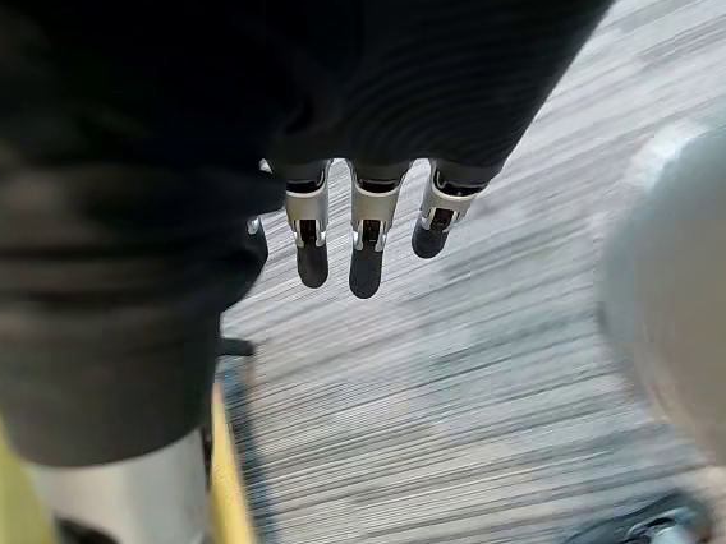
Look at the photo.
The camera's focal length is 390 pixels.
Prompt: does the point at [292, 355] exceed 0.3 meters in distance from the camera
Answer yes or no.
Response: Yes

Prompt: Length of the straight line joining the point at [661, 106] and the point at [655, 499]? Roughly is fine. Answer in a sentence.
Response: The direct distance between the point at [661, 106] and the point at [655, 499] works out to 0.51 meters.

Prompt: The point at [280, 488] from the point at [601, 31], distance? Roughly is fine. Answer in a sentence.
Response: Taking depth into account, the point at [280, 488] and the point at [601, 31] are 0.86 meters apart.

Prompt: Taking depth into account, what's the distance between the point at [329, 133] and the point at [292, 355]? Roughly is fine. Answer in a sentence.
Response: As the crow flies, the point at [329, 133] to the point at [292, 355] is 0.63 meters.

